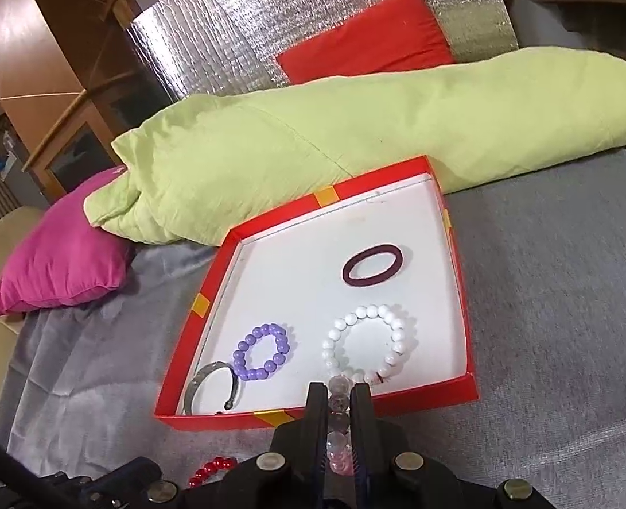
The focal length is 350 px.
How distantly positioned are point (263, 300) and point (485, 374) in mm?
228

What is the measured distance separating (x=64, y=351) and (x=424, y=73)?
2.512 feet

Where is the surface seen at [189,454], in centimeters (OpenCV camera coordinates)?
(-10.7, 16.2, 24.7)

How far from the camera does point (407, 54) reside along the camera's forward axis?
712 millimetres

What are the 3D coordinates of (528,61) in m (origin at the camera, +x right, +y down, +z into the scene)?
(0.255, -0.248, 0.327)

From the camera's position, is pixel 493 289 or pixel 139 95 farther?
pixel 139 95

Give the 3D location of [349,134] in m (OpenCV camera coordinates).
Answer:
(0.039, -0.137, 0.383)

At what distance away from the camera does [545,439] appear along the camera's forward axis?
13.7 cm

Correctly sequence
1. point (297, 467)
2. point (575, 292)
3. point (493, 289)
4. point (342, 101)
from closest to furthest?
1. point (297, 467)
2. point (575, 292)
3. point (493, 289)
4. point (342, 101)

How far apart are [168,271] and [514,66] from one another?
0.602m

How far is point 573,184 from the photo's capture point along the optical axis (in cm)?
28.2

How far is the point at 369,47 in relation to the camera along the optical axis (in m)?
0.744

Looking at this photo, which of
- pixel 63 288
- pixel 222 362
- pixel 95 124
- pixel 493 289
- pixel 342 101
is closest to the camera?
pixel 493 289

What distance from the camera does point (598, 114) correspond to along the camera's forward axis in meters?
0.262

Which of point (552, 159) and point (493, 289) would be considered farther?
point (552, 159)

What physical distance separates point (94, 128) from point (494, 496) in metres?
1.104

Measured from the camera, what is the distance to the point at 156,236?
521 millimetres

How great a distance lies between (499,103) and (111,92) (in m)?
0.997

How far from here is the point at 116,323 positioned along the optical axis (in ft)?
1.756

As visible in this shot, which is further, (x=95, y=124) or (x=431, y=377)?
(x=95, y=124)

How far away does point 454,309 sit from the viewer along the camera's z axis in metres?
0.227

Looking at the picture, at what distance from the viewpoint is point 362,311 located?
259mm

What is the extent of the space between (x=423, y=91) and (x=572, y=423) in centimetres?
35.5
